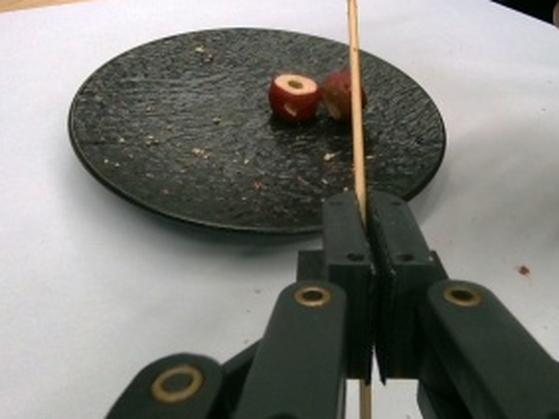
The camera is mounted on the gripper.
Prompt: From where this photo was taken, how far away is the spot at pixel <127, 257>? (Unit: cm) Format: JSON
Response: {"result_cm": 19.4}

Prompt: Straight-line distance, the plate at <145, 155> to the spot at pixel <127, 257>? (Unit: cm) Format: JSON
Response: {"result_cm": 5.6}

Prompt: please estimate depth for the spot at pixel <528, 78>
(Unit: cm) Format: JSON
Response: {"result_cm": 35.3}

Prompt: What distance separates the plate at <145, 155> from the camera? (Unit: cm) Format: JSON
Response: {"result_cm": 22.3}

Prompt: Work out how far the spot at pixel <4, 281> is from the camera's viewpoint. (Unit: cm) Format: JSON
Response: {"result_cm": 18.3}

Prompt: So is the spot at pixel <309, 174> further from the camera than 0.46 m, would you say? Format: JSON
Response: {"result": false}

